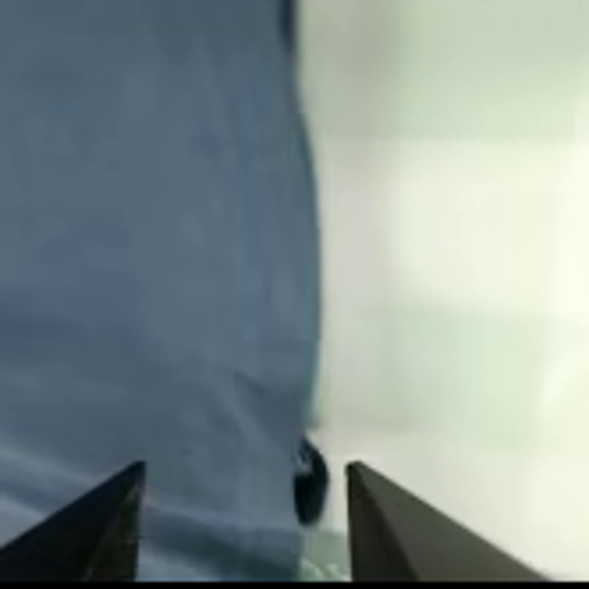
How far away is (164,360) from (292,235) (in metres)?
0.065

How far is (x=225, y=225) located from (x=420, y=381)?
6.7cm

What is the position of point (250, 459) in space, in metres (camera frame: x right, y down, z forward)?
(-0.014, 0.053, 0.257)

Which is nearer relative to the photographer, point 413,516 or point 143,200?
point 413,516

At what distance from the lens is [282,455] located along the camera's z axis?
0.251 m

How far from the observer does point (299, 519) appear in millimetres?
262

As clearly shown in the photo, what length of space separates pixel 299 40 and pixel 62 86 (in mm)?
69

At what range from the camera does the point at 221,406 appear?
0.823ft

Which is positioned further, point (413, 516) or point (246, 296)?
point (246, 296)

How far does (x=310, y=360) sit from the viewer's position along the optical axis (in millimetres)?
230

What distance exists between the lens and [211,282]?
0.230 m

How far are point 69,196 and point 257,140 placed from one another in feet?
0.211

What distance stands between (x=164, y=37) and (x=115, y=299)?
83 mm

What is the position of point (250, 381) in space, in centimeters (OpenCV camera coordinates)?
(-1.3, 2.6, 24.2)

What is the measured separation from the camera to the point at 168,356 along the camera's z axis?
0.249m

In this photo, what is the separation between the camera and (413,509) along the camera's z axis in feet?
0.543

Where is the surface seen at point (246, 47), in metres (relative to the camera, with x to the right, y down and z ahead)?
(-0.011, -0.058, 0.193)

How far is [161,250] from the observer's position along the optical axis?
0.757ft

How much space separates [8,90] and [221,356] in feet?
0.316

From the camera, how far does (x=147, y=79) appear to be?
0.206 m
